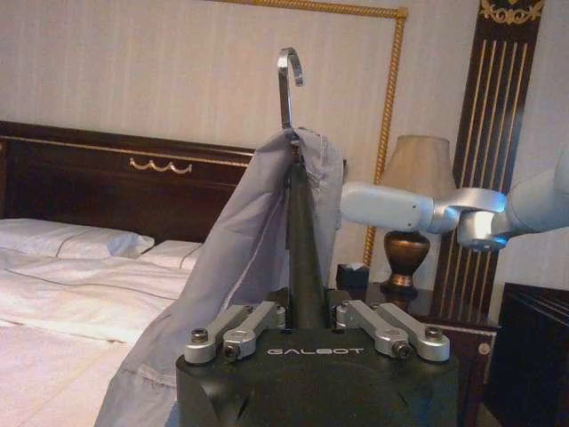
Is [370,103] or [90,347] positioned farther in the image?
[370,103]

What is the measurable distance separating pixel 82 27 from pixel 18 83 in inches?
19.04

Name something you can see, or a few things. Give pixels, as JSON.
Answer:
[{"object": "hook", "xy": [283, 72]}, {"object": "shirt", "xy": [236, 266]}]

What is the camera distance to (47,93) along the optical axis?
6.378 ft

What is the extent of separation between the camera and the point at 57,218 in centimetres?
195.1

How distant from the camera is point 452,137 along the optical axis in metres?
1.843

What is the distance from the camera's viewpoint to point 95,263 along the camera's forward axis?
1.192 metres

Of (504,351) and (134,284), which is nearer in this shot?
(134,284)

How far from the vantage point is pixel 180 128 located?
6.305 ft

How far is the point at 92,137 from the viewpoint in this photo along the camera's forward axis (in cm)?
188.6

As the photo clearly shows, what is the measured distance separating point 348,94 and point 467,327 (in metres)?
1.252

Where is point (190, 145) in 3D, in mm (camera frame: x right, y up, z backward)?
(-510, 388, -1868)

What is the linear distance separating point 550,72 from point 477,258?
1025mm

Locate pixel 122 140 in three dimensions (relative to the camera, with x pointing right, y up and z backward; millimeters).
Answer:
(-886, 417, -1885)

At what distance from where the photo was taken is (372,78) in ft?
6.059

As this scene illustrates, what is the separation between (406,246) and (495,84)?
100.3 cm

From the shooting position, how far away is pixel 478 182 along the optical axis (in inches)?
72.94

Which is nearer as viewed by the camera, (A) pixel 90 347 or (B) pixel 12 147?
(A) pixel 90 347
